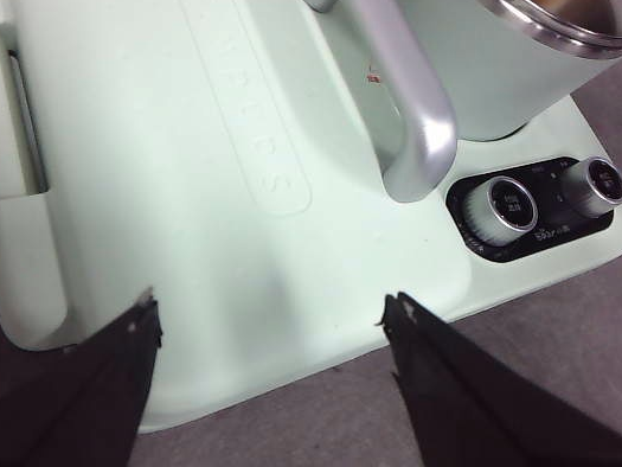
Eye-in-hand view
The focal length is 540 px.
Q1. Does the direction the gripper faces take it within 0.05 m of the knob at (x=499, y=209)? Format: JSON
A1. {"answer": false}

